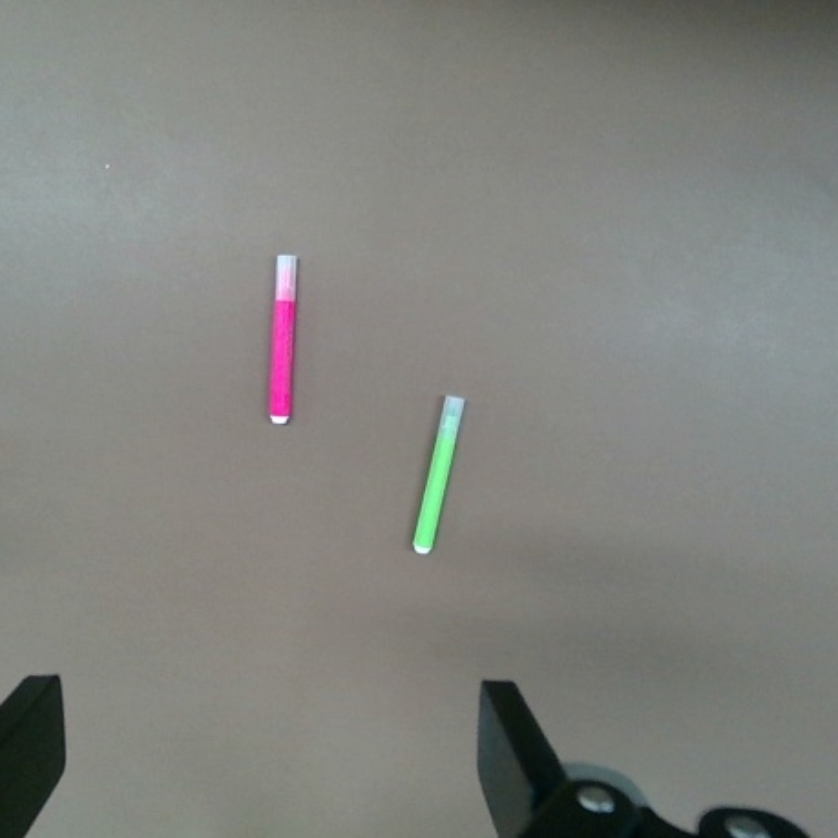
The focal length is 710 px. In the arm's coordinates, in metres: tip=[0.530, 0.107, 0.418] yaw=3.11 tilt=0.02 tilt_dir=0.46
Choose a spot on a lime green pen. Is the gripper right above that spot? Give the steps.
Lime green pen: pixel (453, 406)
Where the gripper would land: (318, 448)
Gap right in the picture: about 0.109 m
Gap up in the picture: about 0.034 m
Picture right, in the arm's axes = (cos(yaw), sin(yaw)) = (cos(3.11), sin(3.11)) = (-1.000, 0.032)
Picture up, in the arm's axes = (-sin(yaw), cos(yaw)) = (-0.032, -1.000)
Move = gap right * picture right + gap up * picture up = 0.109 * (-1.000, 0.032) + 0.034 * (-0.032, -1.000) = (-0.110, -0.031) m
Goal = tip + move = (0.530, 0.107) + (-0.110, -0.031) = (0.420, 0.076) m
Length of the move = sqrt((-0.110)^2 + (-0.031)^2) = 0.114 m
Lined up (within 0.02 m)? 0.114 >= 0.02, so no
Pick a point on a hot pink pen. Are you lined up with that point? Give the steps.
Hot pink pen: pixel (287, 263)
Where the gripper would land: (318, 448)
Gap right in the picture: about -0.023 m
Gap up in the picture: about 0.147 m
Picture right, in the arm's axes = (cos(yaw), sin(yaw)) = (cos(3.11), sin(3.11)) = (-1.000, 0.032)
Picture up, in the arm's axes = (-sin(yaw), cos(yaw)) = (-0.032, -1.000)
Move = gap right * picture right + gap up * picture up = -0.023 * (-1.000, 0.032) + 0.147 * (-0.032, -1.000) = (0.018, -0.148) m
Goal = tip + move = (0.530, 0.107) + (0.018, -0.148) = (0.548, -0.041) m
Length of the move = sqrt(0.018^2 + (-0.148)^2) = 0.149 m
Lined up (within 0.02 m)? 0.149 >= 0.02, so no
